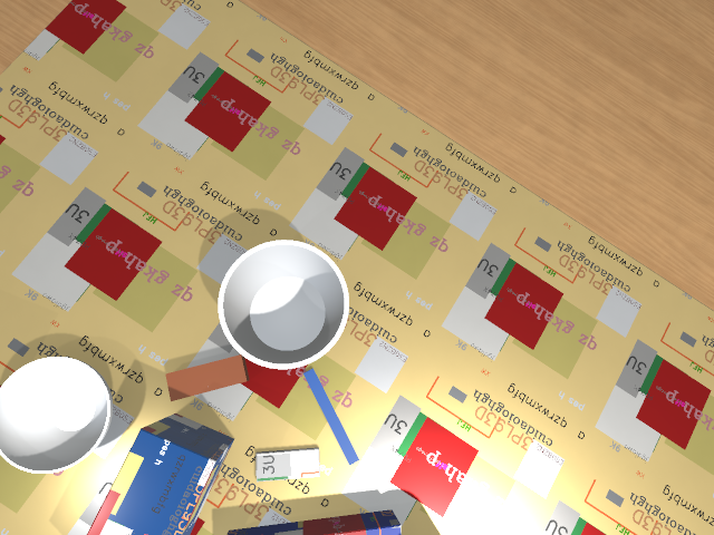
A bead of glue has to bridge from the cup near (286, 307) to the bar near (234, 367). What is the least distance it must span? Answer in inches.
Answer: 0.5 inches
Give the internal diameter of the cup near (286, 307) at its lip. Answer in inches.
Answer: 3.5 inches
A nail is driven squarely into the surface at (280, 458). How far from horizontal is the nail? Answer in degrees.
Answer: 89 deg
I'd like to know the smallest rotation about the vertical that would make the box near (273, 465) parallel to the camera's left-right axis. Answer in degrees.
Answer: 3 deg
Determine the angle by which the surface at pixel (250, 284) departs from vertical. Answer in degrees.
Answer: 11 deg
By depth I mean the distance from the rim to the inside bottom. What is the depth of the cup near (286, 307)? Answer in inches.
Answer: 3.3 inches
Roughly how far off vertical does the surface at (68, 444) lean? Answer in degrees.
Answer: 46 deg
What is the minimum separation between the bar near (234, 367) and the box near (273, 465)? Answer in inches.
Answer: 2.4 inches
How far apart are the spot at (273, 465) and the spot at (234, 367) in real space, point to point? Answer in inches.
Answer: 3.6 inches
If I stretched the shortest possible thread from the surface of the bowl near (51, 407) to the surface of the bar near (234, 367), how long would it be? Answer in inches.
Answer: 1.7 inches
